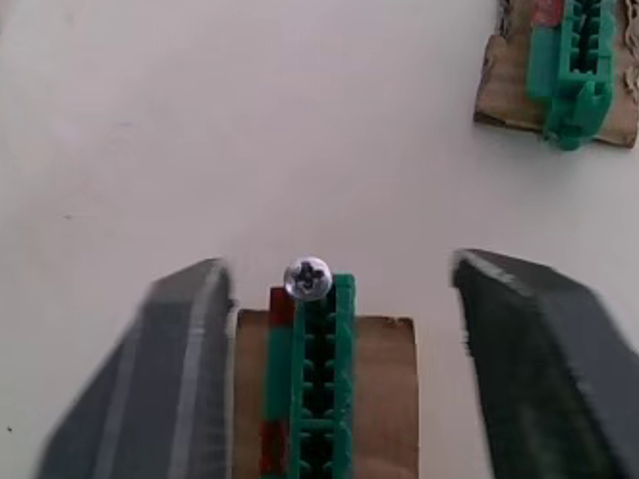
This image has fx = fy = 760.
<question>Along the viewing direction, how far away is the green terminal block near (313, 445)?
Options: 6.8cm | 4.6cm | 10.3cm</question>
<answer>10.3cm</answer>
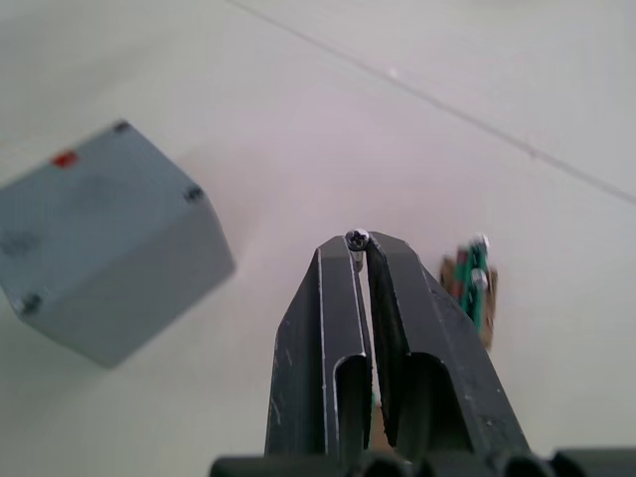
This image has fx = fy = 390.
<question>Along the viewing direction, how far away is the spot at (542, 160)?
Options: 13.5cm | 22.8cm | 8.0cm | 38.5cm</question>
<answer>22.8cm</answer>
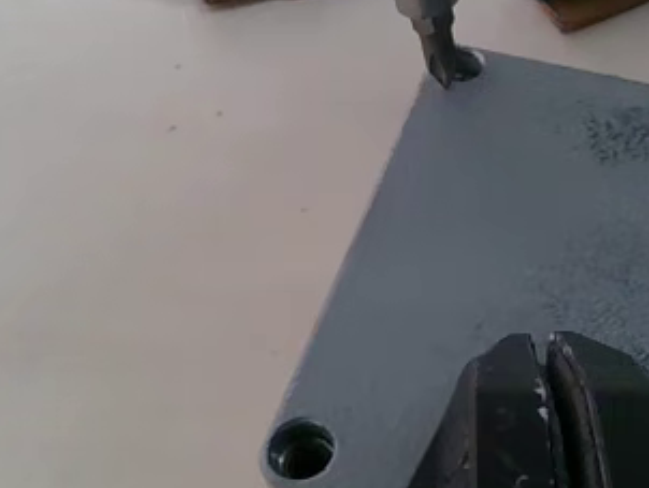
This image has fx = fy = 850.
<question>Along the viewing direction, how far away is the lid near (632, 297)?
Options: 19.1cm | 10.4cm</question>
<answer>10.4cm</answer>
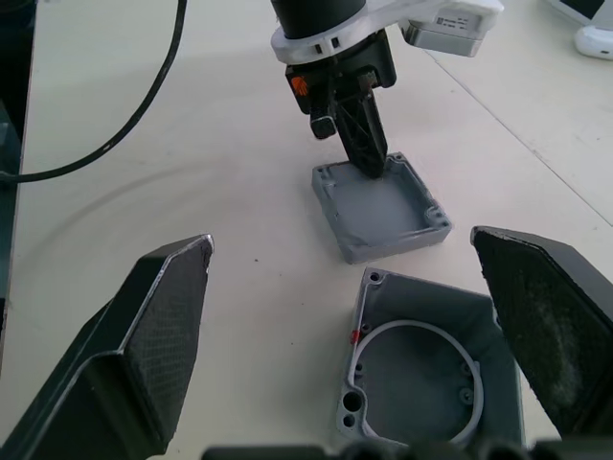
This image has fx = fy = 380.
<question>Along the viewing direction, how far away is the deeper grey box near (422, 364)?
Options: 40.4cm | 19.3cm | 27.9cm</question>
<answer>19.3cm</answer>
